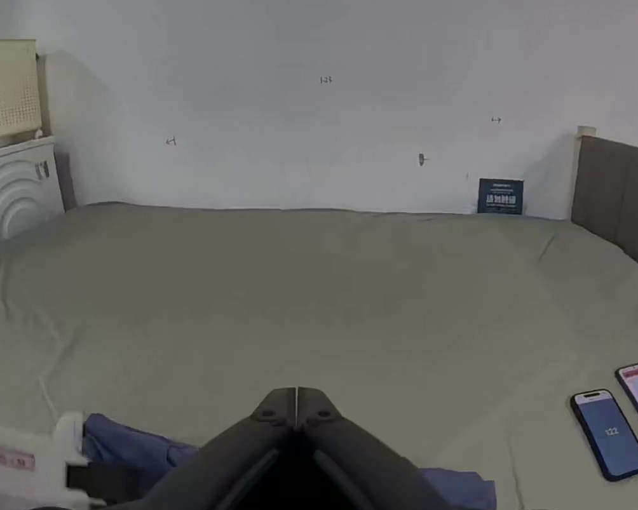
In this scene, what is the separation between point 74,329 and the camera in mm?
564

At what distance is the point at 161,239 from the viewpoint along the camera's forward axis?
1.001 metres

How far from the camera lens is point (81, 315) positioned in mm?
605

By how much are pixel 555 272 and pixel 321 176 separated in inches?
33.41

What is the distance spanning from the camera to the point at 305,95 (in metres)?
1.188

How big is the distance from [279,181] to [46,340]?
0.976 m

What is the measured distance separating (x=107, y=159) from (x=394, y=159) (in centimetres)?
123.7

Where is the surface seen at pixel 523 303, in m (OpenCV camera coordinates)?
(0.400, 0.098, 0.633)

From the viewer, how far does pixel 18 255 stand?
861 millimetres

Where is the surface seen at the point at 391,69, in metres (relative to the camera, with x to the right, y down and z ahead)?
(0.254, -0.630, 1.114)

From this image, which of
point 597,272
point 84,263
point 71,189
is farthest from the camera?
point 71,189

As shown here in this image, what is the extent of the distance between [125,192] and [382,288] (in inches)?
50.21

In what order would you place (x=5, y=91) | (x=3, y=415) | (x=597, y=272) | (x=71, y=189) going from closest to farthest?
(x=3, y=415) < (x=597, y=272) < (x=5, y=91) < (x=71, y=189)

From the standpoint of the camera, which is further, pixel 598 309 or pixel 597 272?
pixel 597 272

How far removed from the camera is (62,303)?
63.8cm

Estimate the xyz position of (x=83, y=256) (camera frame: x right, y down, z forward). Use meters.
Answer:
(-0.654, 0.011, 0.867)

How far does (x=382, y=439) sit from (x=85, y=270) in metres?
0.794

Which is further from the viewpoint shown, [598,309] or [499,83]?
[499,83]

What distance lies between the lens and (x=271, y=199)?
135.3 cm

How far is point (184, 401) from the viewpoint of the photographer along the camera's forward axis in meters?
0.443

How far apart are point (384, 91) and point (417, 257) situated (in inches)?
24.81

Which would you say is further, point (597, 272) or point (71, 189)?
point (71, 189)

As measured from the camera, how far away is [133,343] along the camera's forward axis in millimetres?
547
